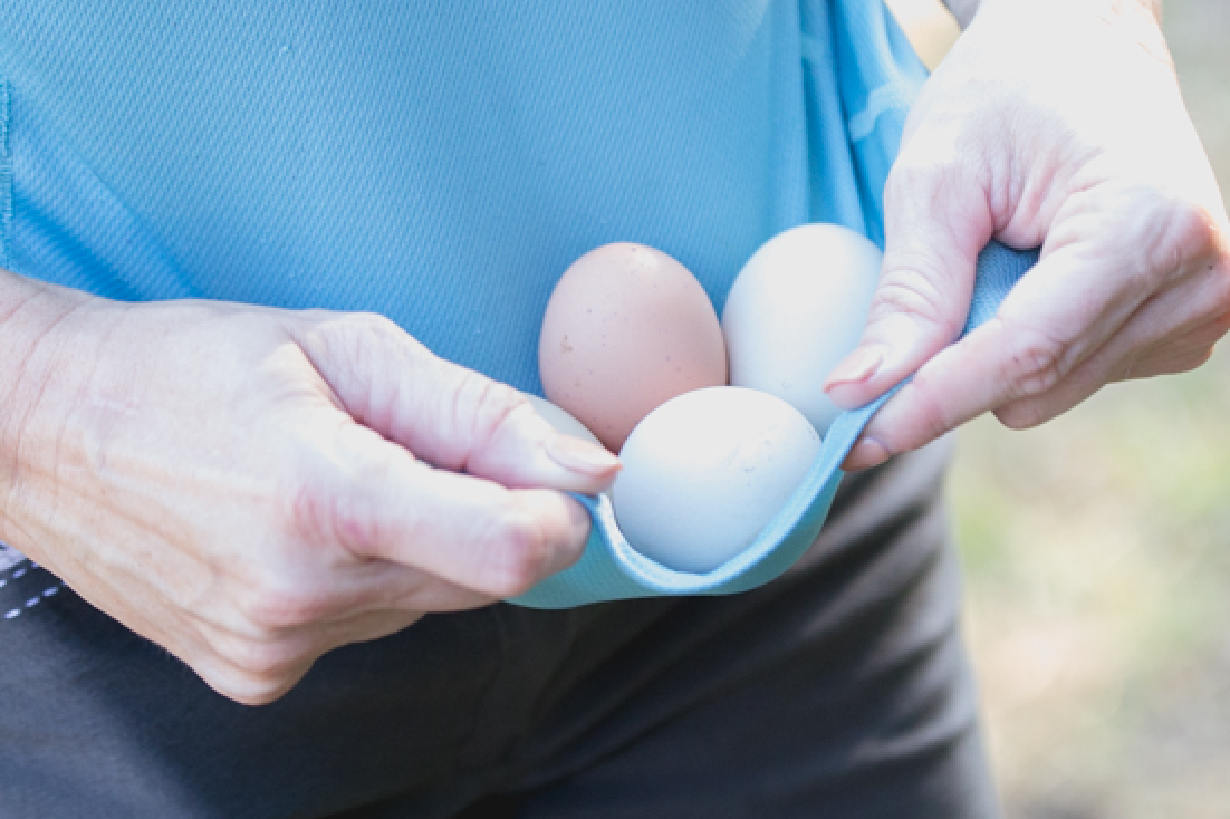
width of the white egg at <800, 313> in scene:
1.8 inches
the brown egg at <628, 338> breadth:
1.7 inches
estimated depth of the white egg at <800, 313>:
27.8 inches
